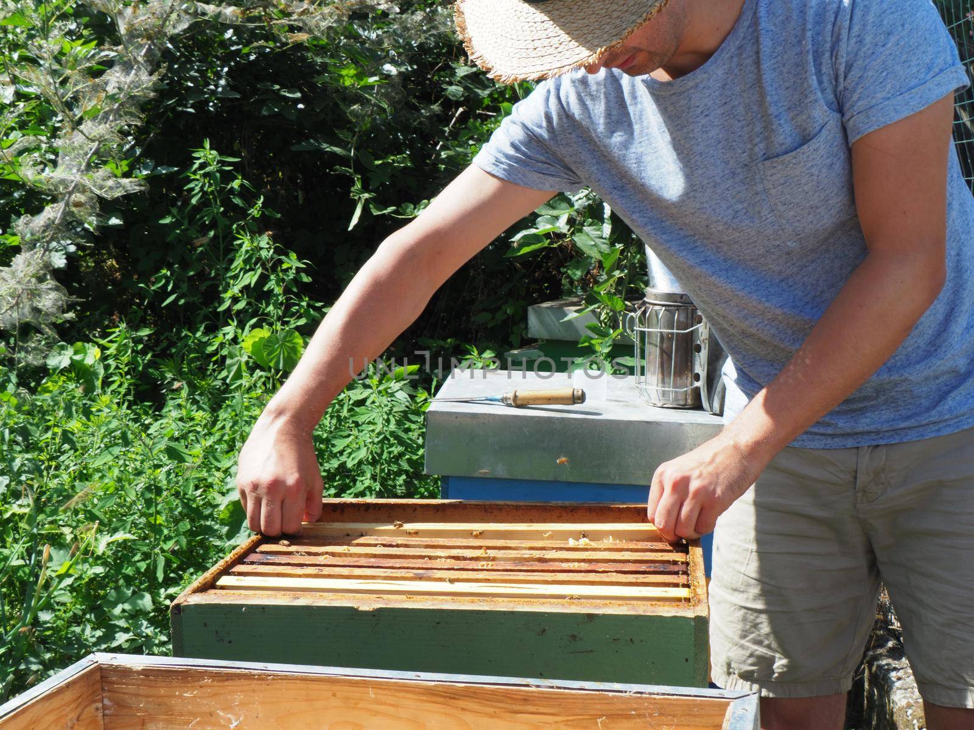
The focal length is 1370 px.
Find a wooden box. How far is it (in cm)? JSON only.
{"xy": [460, 594], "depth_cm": 120.3}
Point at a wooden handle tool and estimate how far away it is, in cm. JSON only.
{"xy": [530, 397], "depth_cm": 176.5}
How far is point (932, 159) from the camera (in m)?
1.205
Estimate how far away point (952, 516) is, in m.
1.341
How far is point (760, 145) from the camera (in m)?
1.318
